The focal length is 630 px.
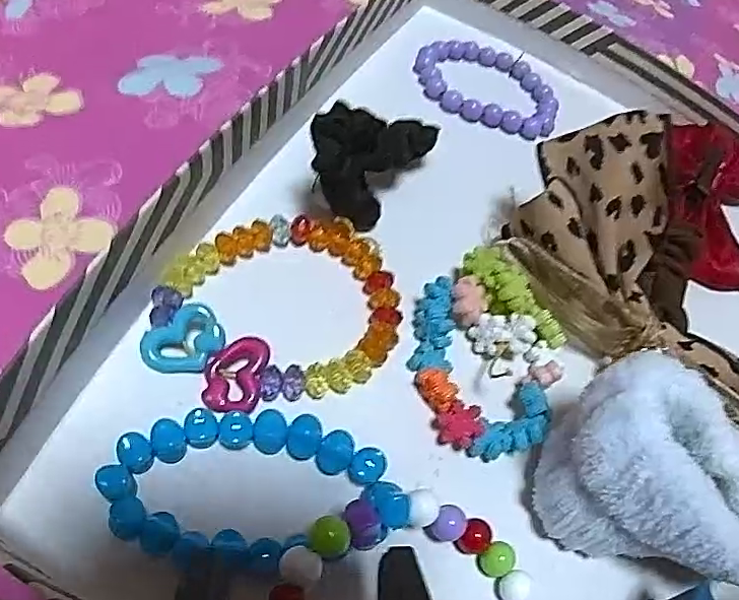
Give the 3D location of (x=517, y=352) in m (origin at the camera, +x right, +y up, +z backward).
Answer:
(0.046, -0.015, -0.189)

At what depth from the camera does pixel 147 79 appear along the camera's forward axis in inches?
9.37

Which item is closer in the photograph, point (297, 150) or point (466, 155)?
point (297, 150)

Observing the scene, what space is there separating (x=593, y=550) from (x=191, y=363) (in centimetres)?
12.3

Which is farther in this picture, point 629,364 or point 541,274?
point 541,274

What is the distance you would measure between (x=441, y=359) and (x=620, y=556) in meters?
0.081

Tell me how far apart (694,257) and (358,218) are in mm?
126

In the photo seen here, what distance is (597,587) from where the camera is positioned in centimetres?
15.8

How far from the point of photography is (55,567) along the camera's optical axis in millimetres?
128

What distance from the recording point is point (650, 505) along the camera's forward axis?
0.134m

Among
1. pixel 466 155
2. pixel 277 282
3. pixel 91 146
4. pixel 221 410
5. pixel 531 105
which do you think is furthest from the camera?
pixel 531 105

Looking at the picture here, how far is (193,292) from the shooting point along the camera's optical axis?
181mm

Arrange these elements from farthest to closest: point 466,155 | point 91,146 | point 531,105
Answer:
point 531,105 > point 466,155 > point 91,146

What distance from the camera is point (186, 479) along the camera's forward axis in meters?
0.149

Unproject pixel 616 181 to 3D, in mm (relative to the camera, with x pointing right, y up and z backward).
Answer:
(78, 39, -184)

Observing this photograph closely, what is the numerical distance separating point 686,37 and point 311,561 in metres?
0.484

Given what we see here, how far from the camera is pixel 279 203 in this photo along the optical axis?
20.8cm

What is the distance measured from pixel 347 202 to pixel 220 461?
0.294 ft

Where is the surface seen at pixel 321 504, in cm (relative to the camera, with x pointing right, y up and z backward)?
(-1.2, -5.2, -15.4)

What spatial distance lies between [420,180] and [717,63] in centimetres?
31.1

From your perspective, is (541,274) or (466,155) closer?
(541,274)

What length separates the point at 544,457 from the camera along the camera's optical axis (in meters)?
0.164

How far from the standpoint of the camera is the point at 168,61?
24.7 cm
